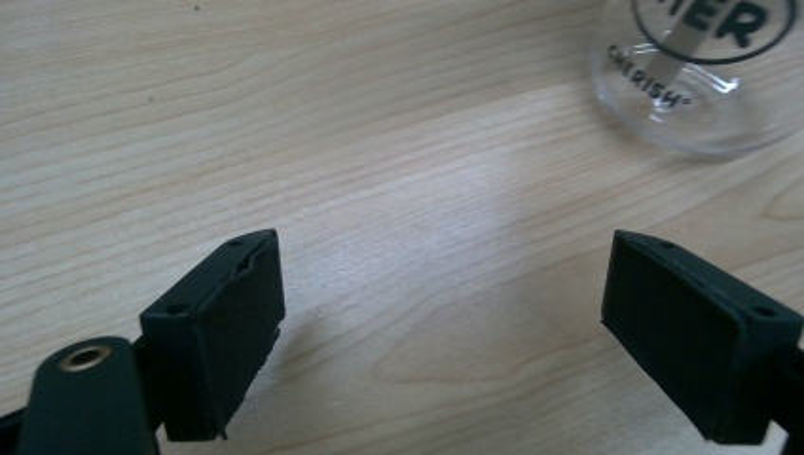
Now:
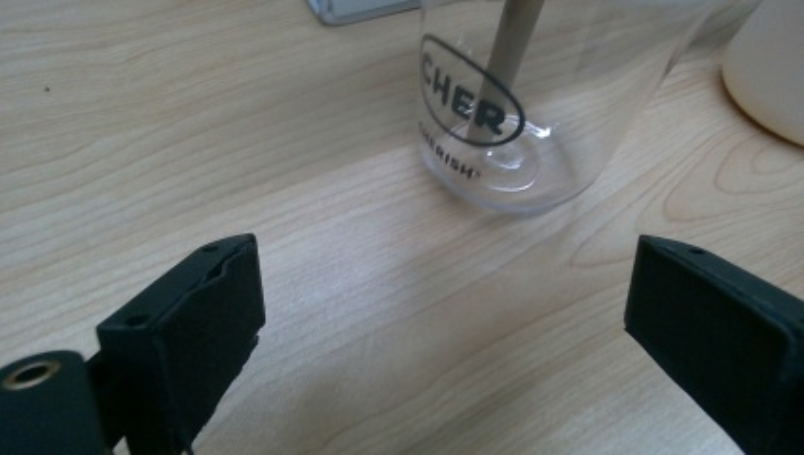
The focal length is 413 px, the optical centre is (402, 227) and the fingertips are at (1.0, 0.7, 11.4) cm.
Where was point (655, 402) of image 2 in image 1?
out of view
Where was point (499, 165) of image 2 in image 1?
[713, 93]
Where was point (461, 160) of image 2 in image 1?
[668, 85]
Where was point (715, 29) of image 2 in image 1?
out of view
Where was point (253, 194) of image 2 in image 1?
[409, 119]
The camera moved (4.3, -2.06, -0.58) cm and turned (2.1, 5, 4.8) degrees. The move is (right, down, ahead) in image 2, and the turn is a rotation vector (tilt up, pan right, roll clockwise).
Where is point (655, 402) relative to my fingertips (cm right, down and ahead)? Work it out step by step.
Same point in image 1: out of view, so can't triangulate
Estimated depth ≈ 12.0 cm
Right of the camera = (x − centre x) × depth ÷ focal length = (655 − 402) × 12.0 ÷ 413 = 7.4 cm
Down from the camera = (y − centre y) × depth ÷ focal length = (402 − 227) × 12.0 ÷ 413 = 5.1 cm
Offset = (right, down, depth) − fingertips = (7.4, 5.1, 12.0) − (1.0, 0.7, 11.4) = (6.4, 4.4, 0.6) cm
Is that point where the fingertips would close? no
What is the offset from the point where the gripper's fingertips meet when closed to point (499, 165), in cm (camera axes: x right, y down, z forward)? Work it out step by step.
Same point in image 1: (713, 93)
Lens distortion: small
Corrected for the turn = (713, 93) rotated by (-2.1, -5, -4.8) degrees = (646, 94)
Disparity in x = 646 − 499 = 147 px
Pixels from centre = 646 − 402 = 244 px
Depth = (focal length × move right − pixels from centre × move ahead) ÷ disparity = (413 × 4.3 − 244 × (-0.58)) ÷ 147 = (1775.9 − (-141.52)) ÷ 147 = 1917.42 ÷ 147 = 13.0 cm
Right of the camera = (x − centre x) × depth ÷ focal length = (499 − 402) × 13.0 ÷ 413 = 3.1 cm
Down from the camera = (y − centre y) × depth ÷ focal length = (165 − 227) × 13.0 ÷ 413 = -2.0 cm
Offset = (right, down, depth) − fingertips = (3.1, -2.0, 13.0) − (1.0, 0.7, 11.4) = (2.1, -2.7, 1.6) cm
Is that point where the fingertips would close? no
